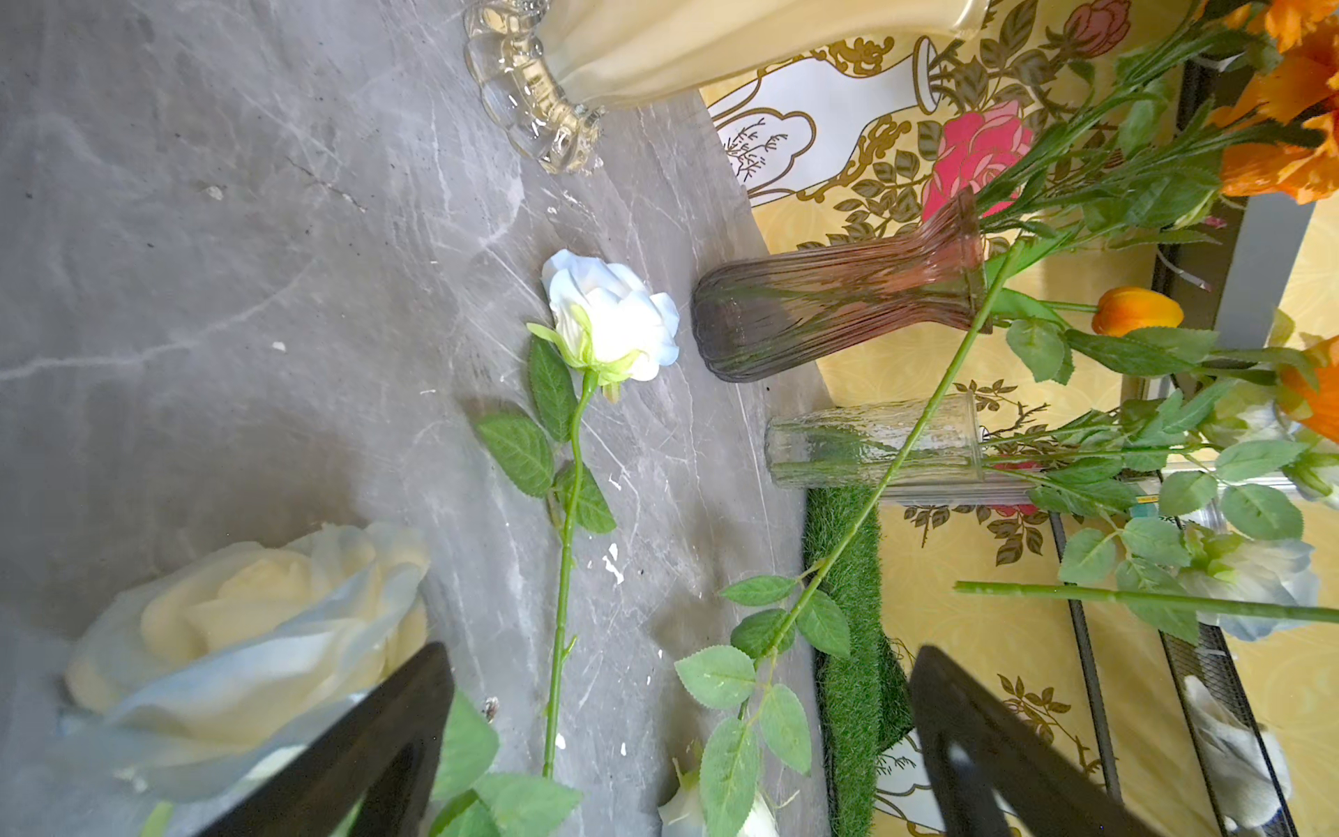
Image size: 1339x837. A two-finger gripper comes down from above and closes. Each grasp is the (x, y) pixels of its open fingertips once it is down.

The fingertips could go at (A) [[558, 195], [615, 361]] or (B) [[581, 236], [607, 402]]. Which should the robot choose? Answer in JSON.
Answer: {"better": "B", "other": "slips"}

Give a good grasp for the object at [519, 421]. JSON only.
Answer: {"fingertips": [[598, 408], [612, 257]]}

